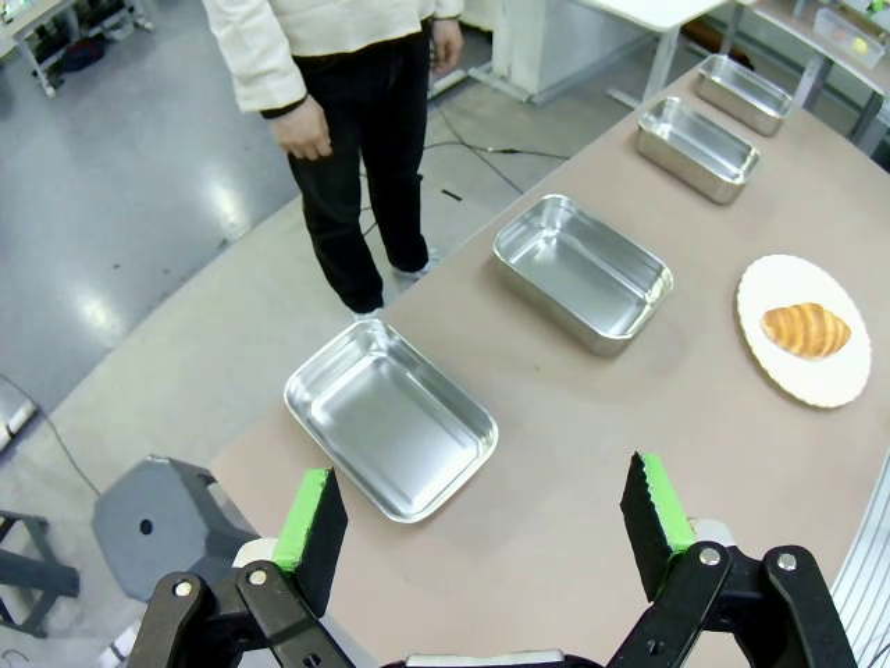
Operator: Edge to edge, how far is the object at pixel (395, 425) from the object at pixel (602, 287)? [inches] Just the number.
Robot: 5
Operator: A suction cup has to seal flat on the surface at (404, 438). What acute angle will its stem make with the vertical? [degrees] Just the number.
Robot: 2
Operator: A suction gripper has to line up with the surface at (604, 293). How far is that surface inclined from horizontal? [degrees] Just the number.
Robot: 2
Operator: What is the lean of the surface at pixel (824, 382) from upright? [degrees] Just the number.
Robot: 86
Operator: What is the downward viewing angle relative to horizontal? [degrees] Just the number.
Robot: 61
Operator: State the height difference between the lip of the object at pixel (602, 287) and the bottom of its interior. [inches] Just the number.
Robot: 2
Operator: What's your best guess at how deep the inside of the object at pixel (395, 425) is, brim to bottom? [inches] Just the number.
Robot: 2
